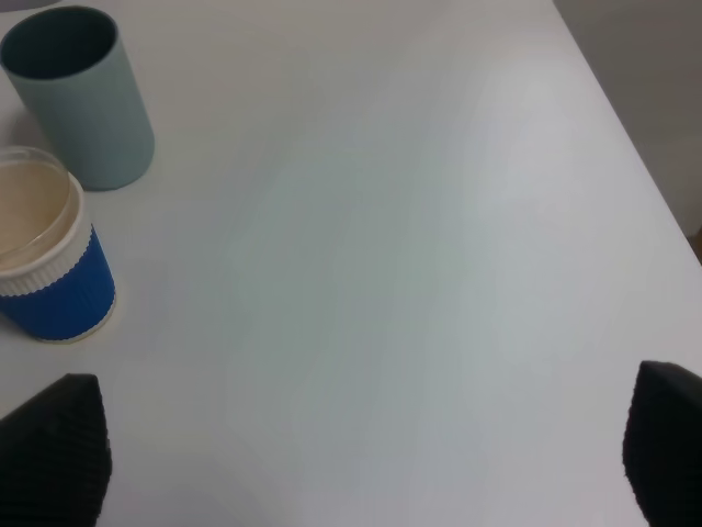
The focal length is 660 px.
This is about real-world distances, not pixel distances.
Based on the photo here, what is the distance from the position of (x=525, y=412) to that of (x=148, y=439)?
0.20 metres

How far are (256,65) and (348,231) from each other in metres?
0.19

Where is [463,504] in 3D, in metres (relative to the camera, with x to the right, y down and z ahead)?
(0.055, 0.114, 0.321)

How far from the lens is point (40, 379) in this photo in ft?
1.22

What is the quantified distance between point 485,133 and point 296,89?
15.1 centimetres

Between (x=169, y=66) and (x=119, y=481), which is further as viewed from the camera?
(x=169, y=66)

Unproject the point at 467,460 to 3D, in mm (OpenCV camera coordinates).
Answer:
(60, 97, 334)

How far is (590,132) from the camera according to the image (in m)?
0.48

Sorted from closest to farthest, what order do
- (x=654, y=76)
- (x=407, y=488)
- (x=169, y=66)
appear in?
(x=407, y=488)
(x=169, y=66)
(x=654, y=76)

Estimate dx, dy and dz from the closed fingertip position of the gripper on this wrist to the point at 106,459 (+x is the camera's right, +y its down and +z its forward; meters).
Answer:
(-0.049, 0.004, 0.001)

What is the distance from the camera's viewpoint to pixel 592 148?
0.47 m

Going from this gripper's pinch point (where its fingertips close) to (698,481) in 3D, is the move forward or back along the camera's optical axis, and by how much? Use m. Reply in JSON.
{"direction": "back", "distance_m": 0.018}

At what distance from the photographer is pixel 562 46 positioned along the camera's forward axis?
1.774 ft

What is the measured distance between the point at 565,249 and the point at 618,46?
0.50m

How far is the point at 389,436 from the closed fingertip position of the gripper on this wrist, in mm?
231

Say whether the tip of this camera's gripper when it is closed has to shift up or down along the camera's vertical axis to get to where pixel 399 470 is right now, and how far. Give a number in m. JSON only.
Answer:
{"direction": "down", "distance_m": 0.071}

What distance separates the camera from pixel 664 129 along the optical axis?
927 millimetres

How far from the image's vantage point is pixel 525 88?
0.51 m

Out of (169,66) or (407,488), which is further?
(169,66)

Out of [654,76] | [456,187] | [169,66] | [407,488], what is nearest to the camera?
[407,488]

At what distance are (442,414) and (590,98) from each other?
286mm

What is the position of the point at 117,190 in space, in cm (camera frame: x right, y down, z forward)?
(-15.9, -5.3, 45.8)

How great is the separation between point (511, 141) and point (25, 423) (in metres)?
0.43

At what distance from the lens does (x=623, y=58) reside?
32.11 inches

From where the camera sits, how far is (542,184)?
449mm

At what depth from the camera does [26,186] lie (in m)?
0.36

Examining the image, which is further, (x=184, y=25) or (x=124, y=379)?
(x=184, y=25)
